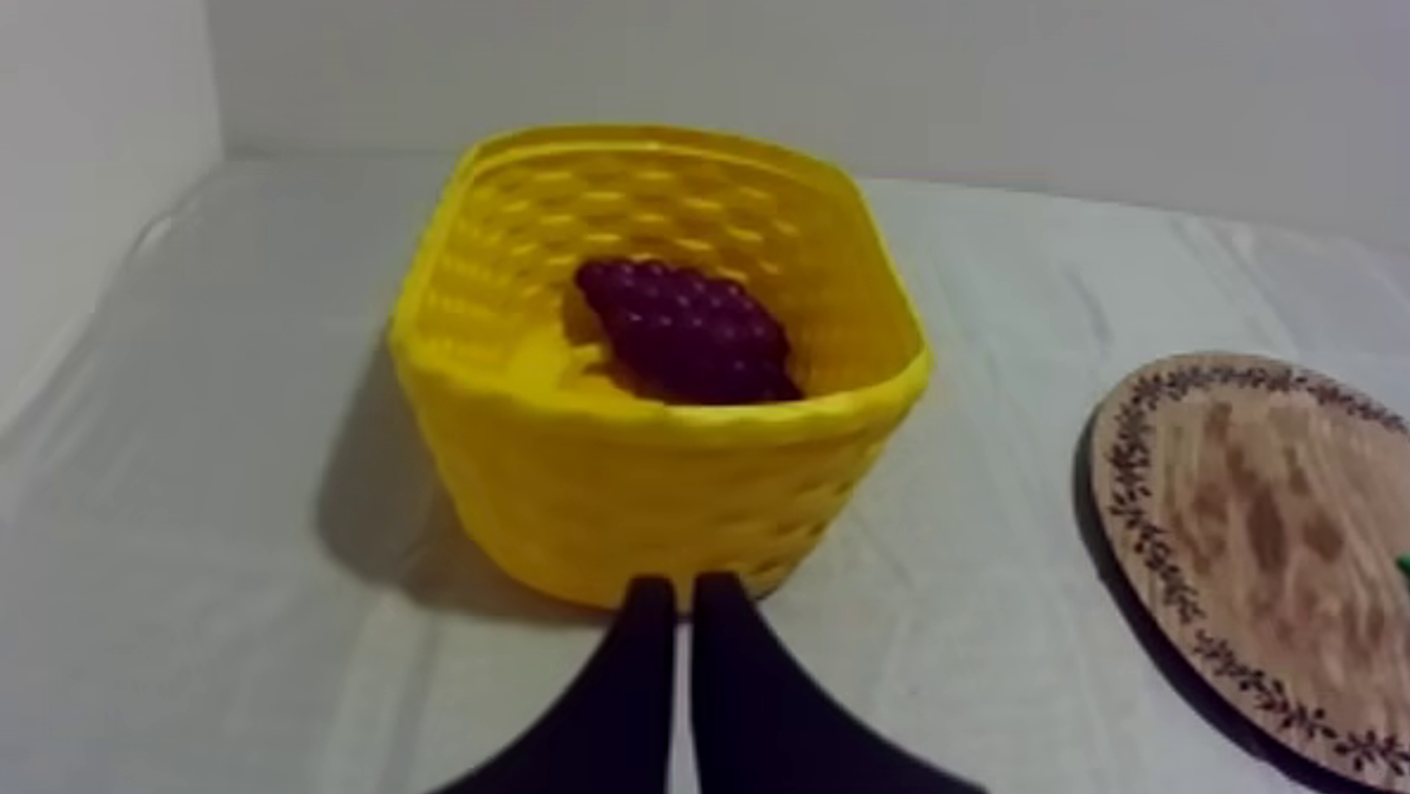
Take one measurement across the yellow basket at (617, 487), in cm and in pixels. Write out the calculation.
True span ≈ 18.1 cm
Edges: (403, 383), (922, 334)
Span in the image = sqrt((922 - 403)^2 + (383 - 334)^2) = 521 px
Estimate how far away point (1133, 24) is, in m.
0.594
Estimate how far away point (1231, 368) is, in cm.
46.1
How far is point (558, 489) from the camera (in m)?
0.294
